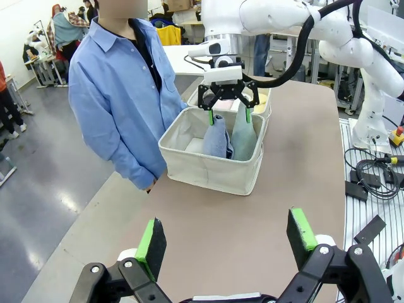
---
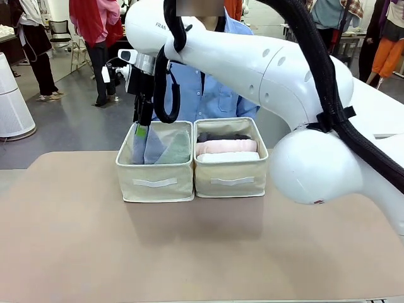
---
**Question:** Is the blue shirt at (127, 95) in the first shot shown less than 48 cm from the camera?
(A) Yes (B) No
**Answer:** B

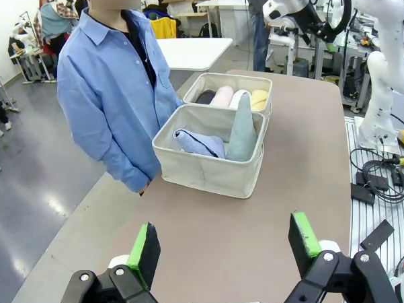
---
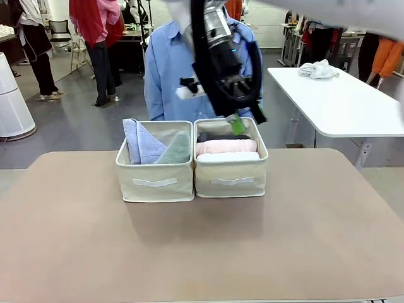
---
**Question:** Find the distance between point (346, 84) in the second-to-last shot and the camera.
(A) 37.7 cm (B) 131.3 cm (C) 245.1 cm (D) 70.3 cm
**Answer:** C

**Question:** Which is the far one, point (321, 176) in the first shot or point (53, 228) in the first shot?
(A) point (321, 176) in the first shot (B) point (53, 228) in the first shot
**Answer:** B

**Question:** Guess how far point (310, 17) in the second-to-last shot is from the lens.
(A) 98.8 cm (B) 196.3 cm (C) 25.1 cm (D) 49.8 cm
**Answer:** D

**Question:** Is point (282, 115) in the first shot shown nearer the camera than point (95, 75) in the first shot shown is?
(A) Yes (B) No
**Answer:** B

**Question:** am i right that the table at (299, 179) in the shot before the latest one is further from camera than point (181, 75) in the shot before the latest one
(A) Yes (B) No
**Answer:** B

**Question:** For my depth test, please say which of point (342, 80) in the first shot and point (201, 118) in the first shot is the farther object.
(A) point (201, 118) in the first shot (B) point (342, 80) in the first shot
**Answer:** B

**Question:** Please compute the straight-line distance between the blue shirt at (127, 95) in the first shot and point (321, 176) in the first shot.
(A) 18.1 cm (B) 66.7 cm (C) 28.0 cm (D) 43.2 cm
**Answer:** B

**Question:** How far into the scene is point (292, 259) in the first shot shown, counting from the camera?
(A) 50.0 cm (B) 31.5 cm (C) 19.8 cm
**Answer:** A

